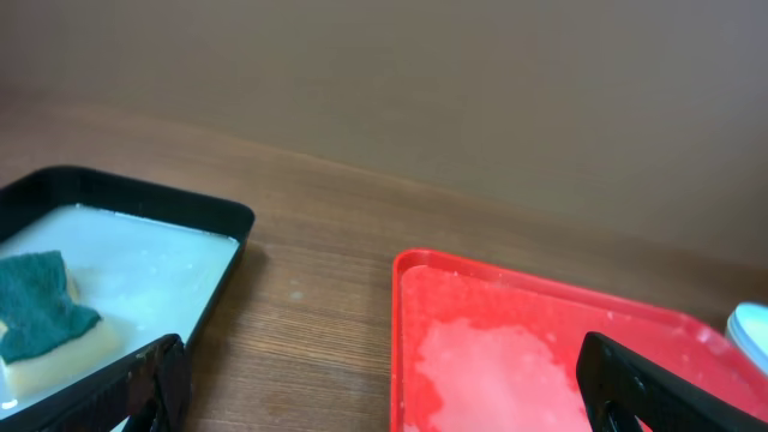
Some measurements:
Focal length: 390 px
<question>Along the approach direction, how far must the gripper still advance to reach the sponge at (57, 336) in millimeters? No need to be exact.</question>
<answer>96</answer>
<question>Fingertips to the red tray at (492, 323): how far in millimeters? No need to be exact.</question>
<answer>315</answer>
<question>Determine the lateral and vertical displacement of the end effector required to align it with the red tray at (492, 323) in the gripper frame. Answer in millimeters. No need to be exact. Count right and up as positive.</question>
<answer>106, -190</answer>
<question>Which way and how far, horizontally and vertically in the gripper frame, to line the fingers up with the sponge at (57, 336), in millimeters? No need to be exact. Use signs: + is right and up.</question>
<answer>-187, -86</answer>
